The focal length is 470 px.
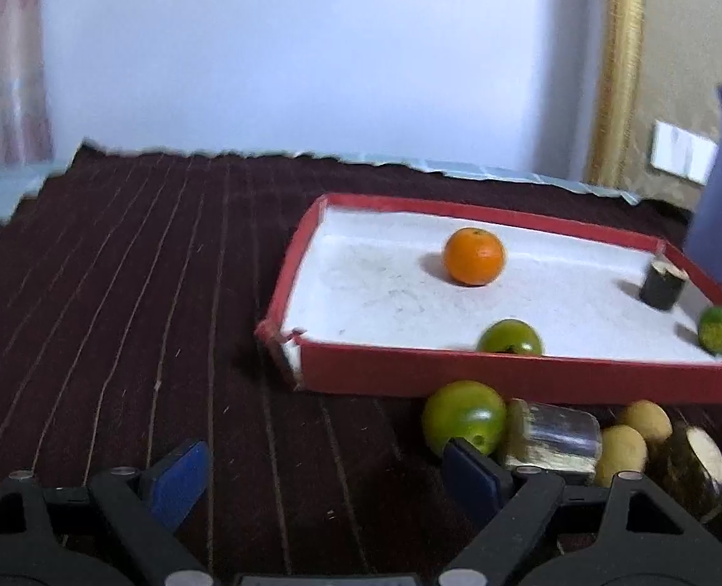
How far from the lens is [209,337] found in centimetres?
23.4

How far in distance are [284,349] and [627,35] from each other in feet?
2.71

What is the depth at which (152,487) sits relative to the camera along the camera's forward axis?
91 millimetres

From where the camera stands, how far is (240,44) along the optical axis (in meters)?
0.83

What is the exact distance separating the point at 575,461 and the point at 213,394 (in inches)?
6.05

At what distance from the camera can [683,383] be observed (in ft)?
0.65

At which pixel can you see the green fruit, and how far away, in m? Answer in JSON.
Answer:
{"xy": [463, 418], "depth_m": 0.164}

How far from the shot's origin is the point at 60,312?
243 millimetres

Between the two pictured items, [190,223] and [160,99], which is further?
[160,99]

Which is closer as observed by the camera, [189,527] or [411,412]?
[189,527]

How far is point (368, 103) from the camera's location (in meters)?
0.87

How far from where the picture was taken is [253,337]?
0.781 feet

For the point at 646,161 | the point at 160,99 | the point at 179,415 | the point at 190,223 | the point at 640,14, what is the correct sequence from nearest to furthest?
1. the point at 179,415
2. the point at 190,223
3. the point at 640,14
4. the point at 646,161
5. the point at 160,99

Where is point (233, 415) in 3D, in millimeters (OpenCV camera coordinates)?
(-54, 51, 187)

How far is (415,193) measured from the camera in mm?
489

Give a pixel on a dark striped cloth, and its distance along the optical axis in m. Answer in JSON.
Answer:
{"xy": [81, 316], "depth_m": 0.240}

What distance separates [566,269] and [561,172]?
629 mm

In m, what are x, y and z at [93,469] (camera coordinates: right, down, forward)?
(-0.102, 0.066, 0.148)

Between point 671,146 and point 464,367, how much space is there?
32.31 inches
